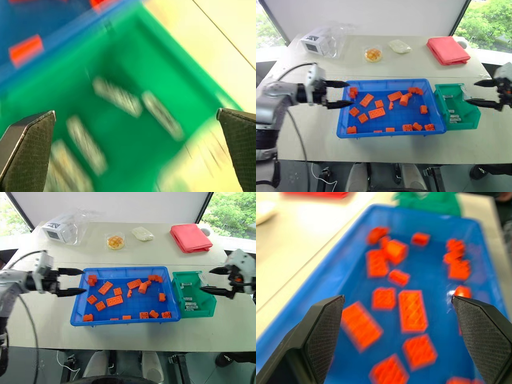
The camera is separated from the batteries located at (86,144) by 8 in.
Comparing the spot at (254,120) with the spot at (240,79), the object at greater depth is the spot at (240,79).
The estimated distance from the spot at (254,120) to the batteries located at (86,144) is 6 in.
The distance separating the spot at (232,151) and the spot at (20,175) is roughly 3 in.
